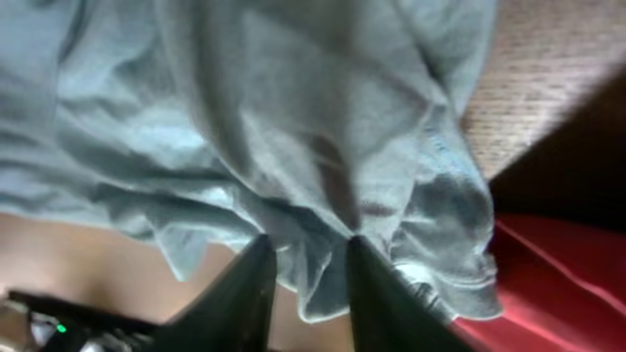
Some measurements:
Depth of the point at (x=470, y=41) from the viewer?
Around 101 millimetres.
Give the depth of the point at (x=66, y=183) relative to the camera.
It's roughly 241 millimetres from the lens.
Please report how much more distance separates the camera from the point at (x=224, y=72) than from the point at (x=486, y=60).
Just about 22 millimetres.
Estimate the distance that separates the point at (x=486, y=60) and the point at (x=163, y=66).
About 129 millimetres apart.
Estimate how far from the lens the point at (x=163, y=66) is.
I'd say 140 millimetres.
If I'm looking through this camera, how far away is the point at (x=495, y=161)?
Roughly 129 millimetres.
